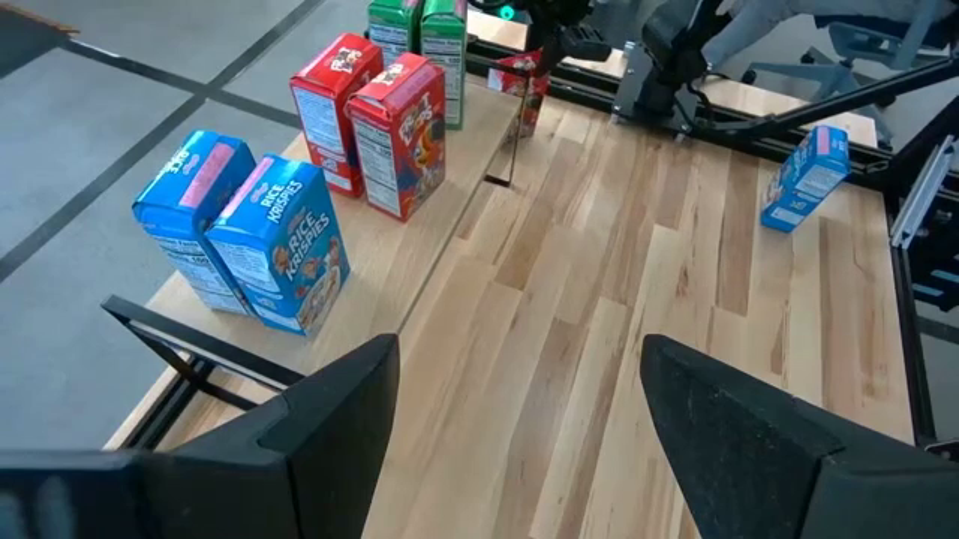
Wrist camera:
Q1. With fingertips that can travel 70 cm in a straight line, would the gripper fail to reach the green cereal box at pixel [444, 38]? Return a boolean.
A1. False

Q2. To bring the red box at pixel [397, 107] to the blue rectangular cardboard cereal box at pixel [185, 196], should the robot move it toward the left or the right side of the image?
A2. Left.

Q3. The gripper should line up with the red box at pixel [397, 107]. Does that mean moving down or up in the image?
A3. Up.

Q4. Answer farther or closer: relative to the camera, which way must the blue rectangular cardboard cereal box at pixel [185, 196] move to reach the green cereal box at pixel [444, 38]?
A4. Farther.

Q5. Which direction on screen, down or up, brings the red box at pixel [397, 107] to the blue rectangular cardboard cereal box at pixel [185, 196]?
A5. Down.

